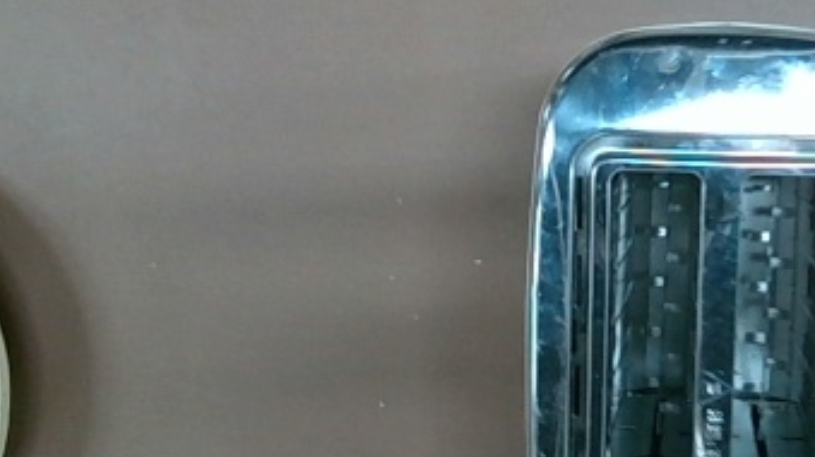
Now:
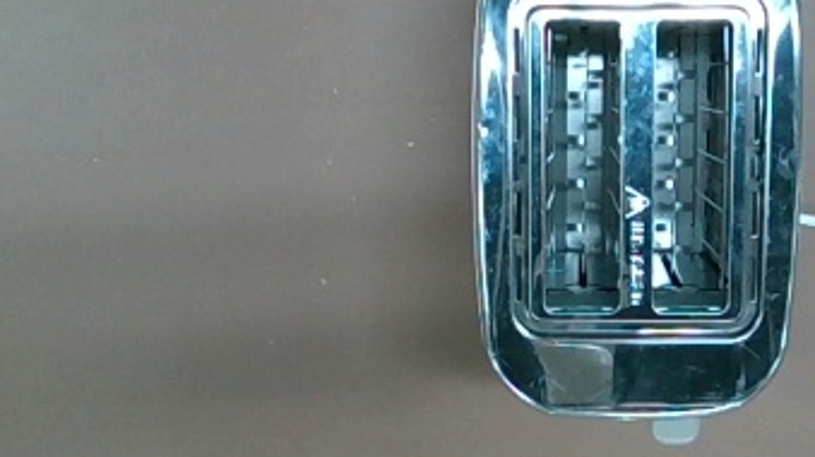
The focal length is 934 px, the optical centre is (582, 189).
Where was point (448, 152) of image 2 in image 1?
[518, 272]
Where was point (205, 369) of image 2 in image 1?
out of view
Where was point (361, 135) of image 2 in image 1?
[426, 250]
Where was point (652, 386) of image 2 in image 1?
out of view
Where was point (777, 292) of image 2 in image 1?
out of view
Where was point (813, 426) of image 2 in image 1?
out of view
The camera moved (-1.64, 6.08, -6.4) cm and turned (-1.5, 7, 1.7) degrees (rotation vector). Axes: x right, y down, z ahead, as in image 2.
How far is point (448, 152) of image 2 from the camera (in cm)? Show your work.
Same point in image 1: (518, 272)
Lens distortion: small
With the camera's turn undone = (518, 272) rotated by (1.5, -7, -1.7) degrees = (404, 252)
Parallax in y = 252 - 152 = 100 px
Pixels from centre = 252 - 189 = 63 px
Depth = (focal length · move down - pixels from centre · move ahead) / parallax = (934 · 6.08 - 63 · (-6.4)) / 100 = (5678.72 - (-403.2)) / 100 = 6081.92 / 100 = 60.8 cm
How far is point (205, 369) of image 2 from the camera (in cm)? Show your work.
Same point in image 1: out of view, so can't triangulate
Depth by eye ≈ 62.8 cm
